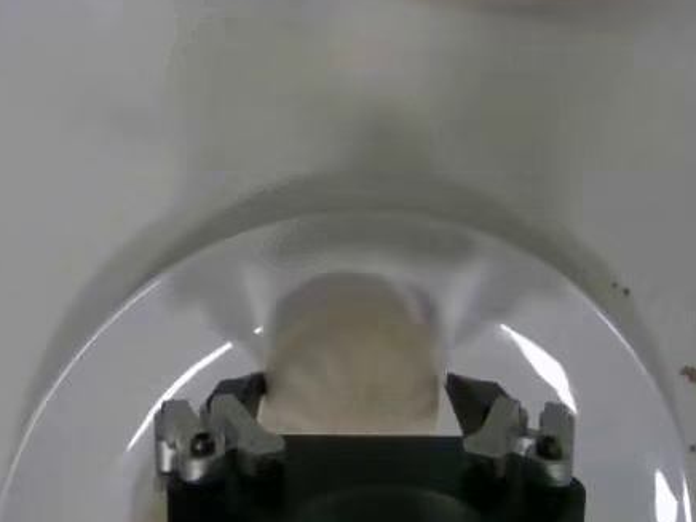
distance camera to the smooth cream baozi @ (351, 358): 10.0 inches
nearest to cam (pixel (328, 449)|pixel (13, 446)): pixel (328, 449)
farthest of pixel (393, 146) and pixel (59, 422): pixel (393, 146)
pixel (412, 329) camera range: 9.6 inches
range to pixel (193, 114): 9.4 inches
